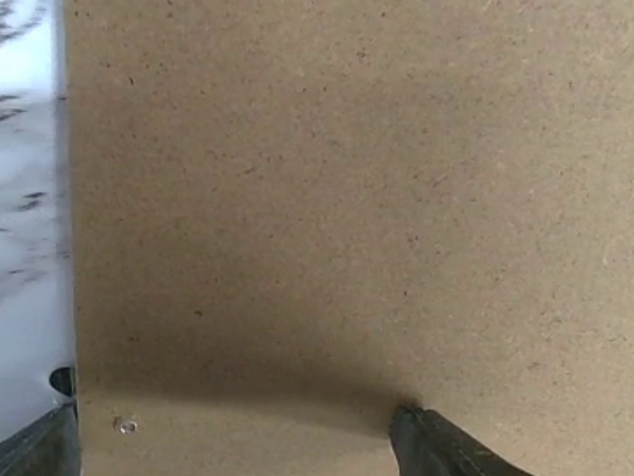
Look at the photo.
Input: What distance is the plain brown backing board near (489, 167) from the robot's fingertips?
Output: 7.2 cm.
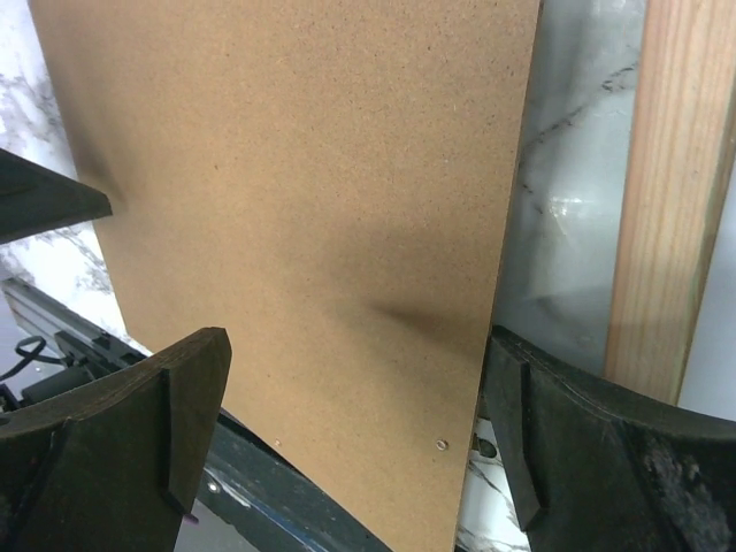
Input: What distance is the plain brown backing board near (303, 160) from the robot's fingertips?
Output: 6.8 cm.
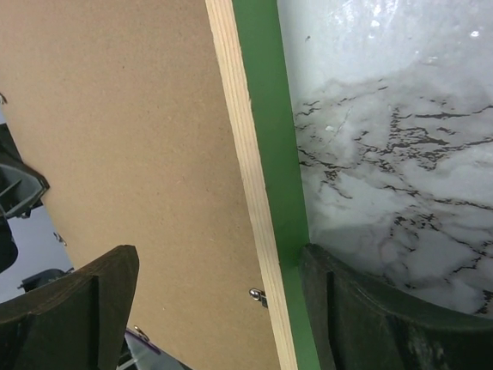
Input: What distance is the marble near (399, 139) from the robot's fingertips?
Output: 8.4 cm.
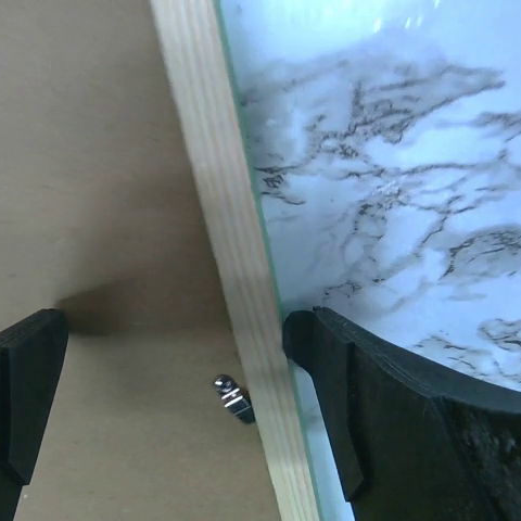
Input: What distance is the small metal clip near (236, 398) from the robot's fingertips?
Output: 4.0 cm.
